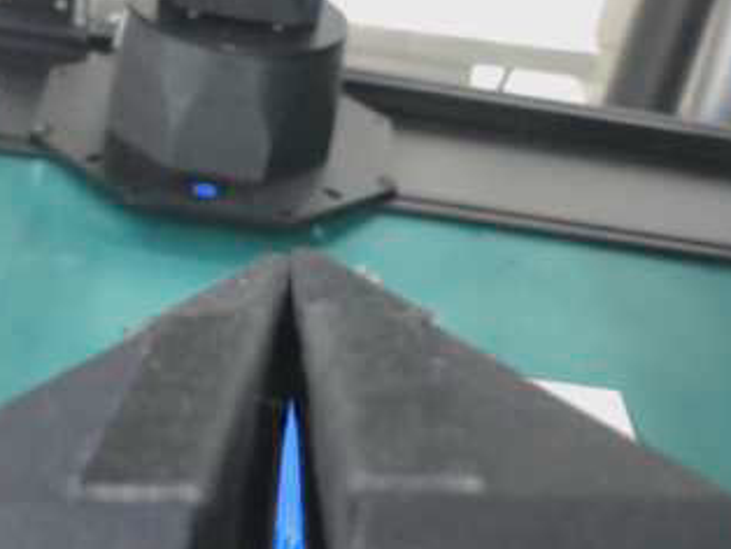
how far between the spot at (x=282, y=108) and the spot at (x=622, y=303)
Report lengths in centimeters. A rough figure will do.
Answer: Approx. 19 centimeters.
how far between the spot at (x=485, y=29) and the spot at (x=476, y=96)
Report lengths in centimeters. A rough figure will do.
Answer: Approx. 19 centimeters.
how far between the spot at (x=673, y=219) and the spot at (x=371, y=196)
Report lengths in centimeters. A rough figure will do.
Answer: Approx. 17 centimeters.
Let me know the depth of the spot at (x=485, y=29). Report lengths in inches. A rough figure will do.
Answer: Approx. 43 inches.
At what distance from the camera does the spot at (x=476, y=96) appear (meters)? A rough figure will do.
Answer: Approx. 0.92 meters.
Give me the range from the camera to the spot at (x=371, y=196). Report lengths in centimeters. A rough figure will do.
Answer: Approx. 79 centimeters.
